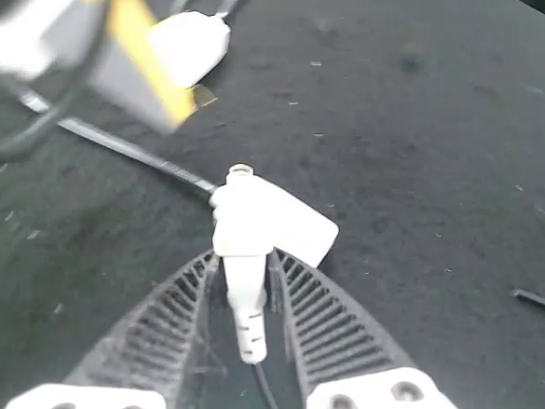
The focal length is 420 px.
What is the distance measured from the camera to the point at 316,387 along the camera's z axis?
79 millimetres

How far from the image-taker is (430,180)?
0.232m

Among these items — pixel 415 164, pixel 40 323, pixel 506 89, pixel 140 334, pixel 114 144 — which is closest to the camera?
pixel 140 334

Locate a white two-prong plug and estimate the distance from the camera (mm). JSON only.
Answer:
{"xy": [245, 298], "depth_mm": 118}

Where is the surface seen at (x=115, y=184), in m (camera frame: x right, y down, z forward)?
(-0.073, -0.009, 0.198)

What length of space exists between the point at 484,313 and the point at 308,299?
0.135 meters

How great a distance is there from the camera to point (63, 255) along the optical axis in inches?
7.04

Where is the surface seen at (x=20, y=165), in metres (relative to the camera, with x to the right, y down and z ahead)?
(-0.115, -0.018, 0.195)

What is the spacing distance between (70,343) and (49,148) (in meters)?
0.093

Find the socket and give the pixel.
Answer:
(271, 220)

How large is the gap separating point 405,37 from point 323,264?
0.611ft

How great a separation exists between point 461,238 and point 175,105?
160mm

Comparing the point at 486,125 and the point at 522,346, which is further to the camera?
the point at 486,125

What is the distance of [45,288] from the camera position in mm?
171

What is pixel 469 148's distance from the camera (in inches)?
9.82

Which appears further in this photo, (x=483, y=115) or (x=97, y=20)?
(x=483, y=115)

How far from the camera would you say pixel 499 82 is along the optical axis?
285 millimetres

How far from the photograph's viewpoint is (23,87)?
0.215 m

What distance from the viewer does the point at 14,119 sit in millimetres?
205
